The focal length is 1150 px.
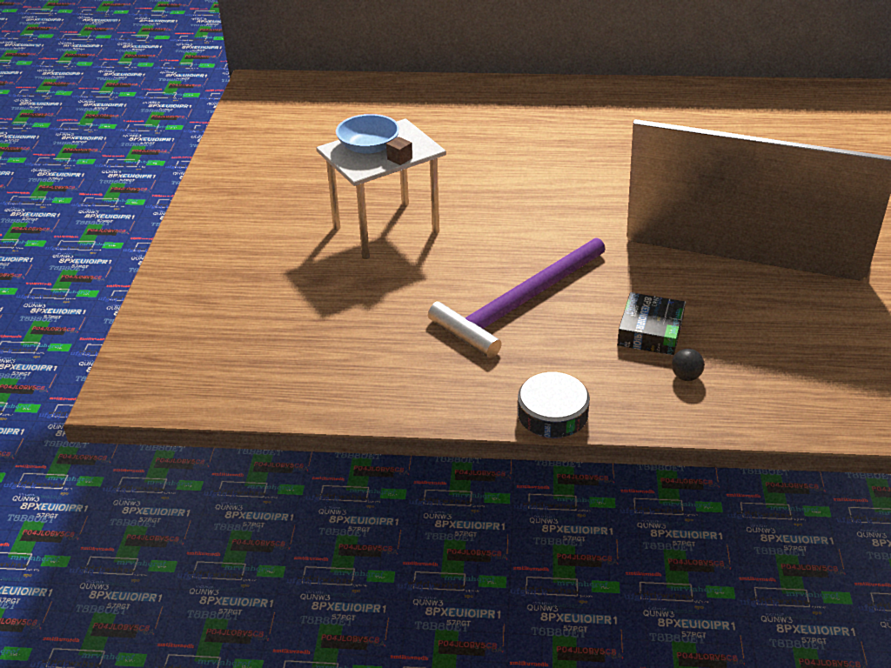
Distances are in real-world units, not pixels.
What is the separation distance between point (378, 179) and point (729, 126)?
0.595 meters

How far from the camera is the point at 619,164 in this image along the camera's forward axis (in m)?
1.819

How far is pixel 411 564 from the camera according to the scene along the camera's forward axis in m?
1.994

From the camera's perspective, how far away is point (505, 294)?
152.3cm

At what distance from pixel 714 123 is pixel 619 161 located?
206 millimetres

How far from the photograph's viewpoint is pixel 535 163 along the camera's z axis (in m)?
1.828

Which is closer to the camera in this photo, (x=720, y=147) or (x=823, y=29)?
(x=720, y=147)

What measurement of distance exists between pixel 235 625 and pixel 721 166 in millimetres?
1077

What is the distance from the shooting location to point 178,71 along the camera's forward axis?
3.483 m

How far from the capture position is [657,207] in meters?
1.589

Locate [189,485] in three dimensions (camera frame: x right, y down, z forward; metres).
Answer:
(-0.480, 0.285, 2.151)

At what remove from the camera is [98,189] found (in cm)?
297.2

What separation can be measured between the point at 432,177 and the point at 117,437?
1.848ft

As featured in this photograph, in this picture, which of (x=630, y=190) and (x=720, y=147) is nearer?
(x=720, y=147)

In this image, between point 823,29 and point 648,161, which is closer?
point 648,161

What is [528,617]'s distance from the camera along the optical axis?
1.903 meters

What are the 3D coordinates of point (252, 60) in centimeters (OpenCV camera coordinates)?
(-35.2, -49.9, 209.4)
